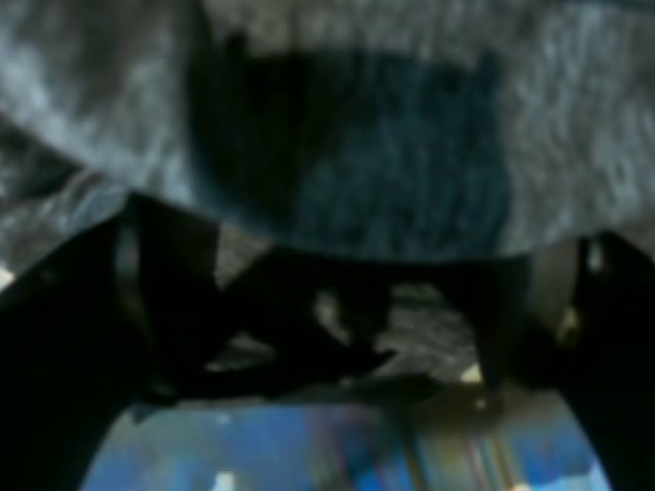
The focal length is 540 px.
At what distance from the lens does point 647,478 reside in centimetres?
7.0

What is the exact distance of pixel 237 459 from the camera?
0.455 feet

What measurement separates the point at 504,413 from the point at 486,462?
15 millimetres

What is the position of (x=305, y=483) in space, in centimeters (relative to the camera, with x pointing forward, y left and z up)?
(14.1, 0.5, -6.1)

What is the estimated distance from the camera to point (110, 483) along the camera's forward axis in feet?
0.447

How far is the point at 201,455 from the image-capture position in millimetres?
138

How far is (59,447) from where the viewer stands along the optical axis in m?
0.073

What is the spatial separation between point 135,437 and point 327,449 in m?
0.047

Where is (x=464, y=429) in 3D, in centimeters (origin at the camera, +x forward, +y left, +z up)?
(14.3, -3.7, -4.9)

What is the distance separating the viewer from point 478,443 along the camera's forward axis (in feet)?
0.472

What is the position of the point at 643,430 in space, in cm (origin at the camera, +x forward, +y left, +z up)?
(6.9, -4.2, -2.5)

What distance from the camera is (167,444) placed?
0.137 metres

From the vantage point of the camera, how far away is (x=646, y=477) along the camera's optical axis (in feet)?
0.230

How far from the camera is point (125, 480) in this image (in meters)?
0.137
